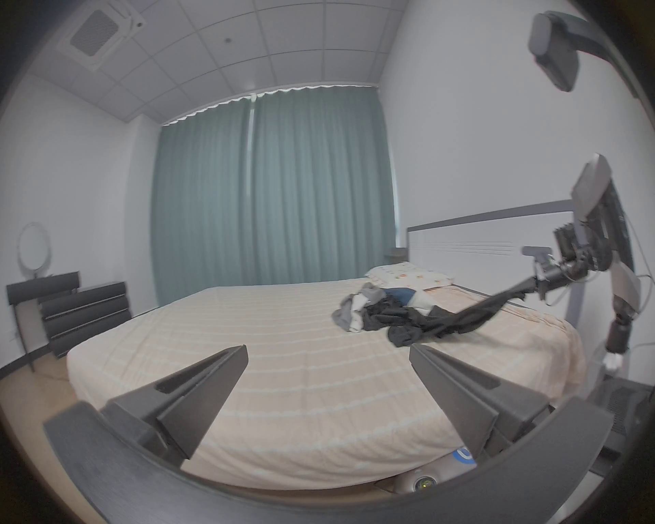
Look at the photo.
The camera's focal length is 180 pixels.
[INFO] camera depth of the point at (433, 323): 51 cm
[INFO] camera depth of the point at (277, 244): 195 cm
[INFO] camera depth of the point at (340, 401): 32 cm
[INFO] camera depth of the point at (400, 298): 78 cm
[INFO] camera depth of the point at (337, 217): 194 cm
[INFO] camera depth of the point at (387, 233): 199 cm
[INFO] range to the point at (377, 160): 189 cm
